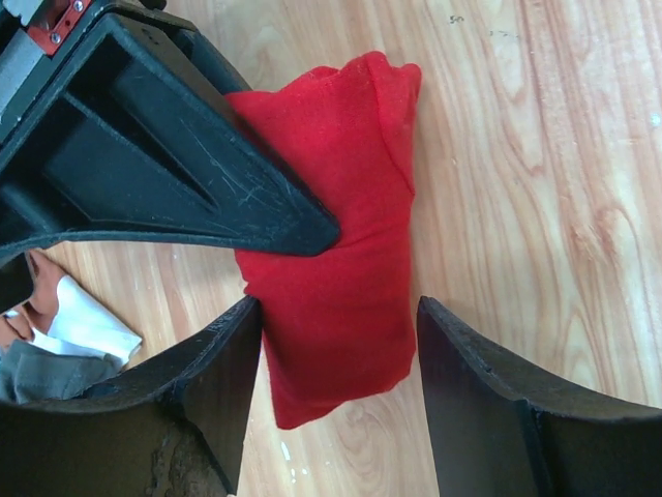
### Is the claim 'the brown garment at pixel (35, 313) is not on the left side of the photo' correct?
no

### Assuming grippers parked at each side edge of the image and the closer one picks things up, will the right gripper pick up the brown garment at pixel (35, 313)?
no

